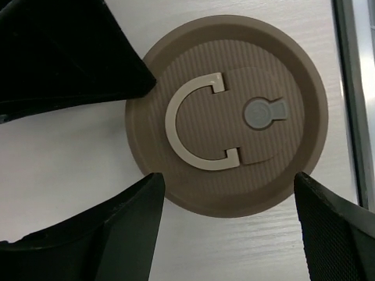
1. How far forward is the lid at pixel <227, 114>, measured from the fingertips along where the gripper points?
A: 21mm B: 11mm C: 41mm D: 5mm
C
